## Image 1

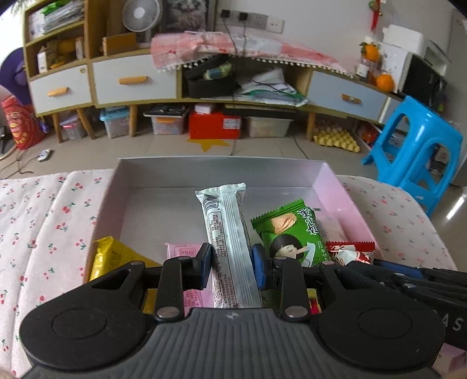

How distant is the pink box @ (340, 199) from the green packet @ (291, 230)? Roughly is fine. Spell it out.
Ten centimetres.
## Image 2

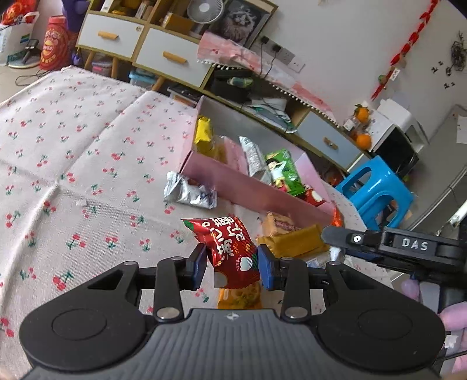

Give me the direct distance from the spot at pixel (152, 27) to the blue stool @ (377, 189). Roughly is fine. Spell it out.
One hundred twenty-nine centimetres.
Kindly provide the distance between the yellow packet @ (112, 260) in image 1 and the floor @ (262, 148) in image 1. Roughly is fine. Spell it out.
Eighty-seven centimetres.
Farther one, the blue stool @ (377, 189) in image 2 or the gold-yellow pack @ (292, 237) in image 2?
The blue stool.
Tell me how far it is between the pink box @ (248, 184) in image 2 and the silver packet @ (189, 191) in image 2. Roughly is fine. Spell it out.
Seven centimetres.
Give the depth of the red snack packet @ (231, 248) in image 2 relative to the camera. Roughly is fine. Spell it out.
Fourteen centimetres.
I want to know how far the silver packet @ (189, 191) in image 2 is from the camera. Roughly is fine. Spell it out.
Twenty-two centimetres.
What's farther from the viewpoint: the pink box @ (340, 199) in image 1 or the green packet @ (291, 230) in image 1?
The pink box.
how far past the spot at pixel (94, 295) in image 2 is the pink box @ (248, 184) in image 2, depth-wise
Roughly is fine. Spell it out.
Nineteen centimetres.
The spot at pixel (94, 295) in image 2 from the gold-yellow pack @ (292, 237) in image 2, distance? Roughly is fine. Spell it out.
Twenty-two centimetres.
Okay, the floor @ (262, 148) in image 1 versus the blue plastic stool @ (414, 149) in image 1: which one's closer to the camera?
The blue plastic stool.
